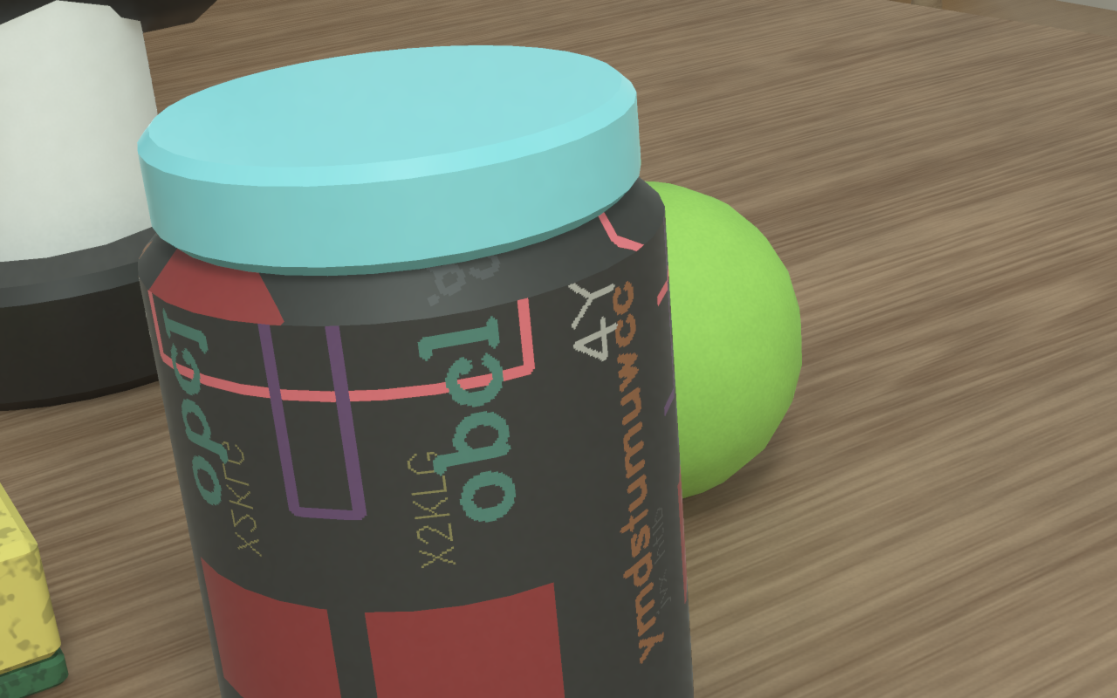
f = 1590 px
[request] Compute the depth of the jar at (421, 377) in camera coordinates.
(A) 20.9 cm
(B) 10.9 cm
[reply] (A)
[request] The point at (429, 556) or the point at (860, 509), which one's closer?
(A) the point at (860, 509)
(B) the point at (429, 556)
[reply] (B)
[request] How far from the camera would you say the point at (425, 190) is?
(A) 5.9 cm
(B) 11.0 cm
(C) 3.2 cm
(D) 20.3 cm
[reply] (D)
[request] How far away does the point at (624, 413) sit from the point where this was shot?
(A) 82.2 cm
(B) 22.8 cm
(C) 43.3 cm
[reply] (B)
